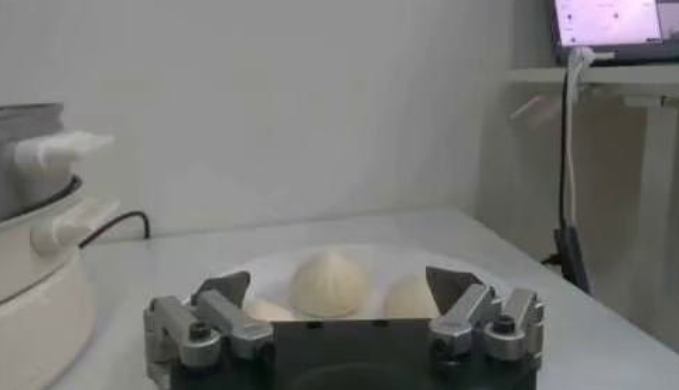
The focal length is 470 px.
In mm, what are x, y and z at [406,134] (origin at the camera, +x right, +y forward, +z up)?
(108, 752, 97)

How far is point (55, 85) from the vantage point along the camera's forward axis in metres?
0.629

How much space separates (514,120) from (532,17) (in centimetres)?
16.9

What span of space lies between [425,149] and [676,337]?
43.7 centimetres

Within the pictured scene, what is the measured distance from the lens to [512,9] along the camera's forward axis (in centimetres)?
74.5

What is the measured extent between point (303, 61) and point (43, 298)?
1.548 feet

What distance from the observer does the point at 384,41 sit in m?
0.711

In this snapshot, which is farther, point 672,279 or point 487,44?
point 487,44

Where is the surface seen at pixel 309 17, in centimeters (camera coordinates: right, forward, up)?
(-4.5, 67.8, 26.2)

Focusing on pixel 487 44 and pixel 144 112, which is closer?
pixel 144 112

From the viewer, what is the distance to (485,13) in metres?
0.737

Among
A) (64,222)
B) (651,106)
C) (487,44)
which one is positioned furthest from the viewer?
(487,44)

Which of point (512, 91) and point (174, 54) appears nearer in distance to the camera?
point (174, 54)

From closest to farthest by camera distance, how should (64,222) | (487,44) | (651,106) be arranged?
1. (64,222)
2. (651,106)
3. (487,44)

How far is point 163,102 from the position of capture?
26.06 inches

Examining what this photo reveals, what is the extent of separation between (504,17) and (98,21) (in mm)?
612

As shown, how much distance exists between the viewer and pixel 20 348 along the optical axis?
0.340 meters

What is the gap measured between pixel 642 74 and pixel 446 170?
1.106 feet

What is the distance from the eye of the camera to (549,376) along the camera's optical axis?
0.360 metres

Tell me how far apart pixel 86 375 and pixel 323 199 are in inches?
16.87

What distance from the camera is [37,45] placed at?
0.614 m

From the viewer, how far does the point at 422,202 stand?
2.572 feet

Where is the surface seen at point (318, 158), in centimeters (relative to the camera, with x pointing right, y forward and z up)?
(-3.2, 72.9, 5.7)
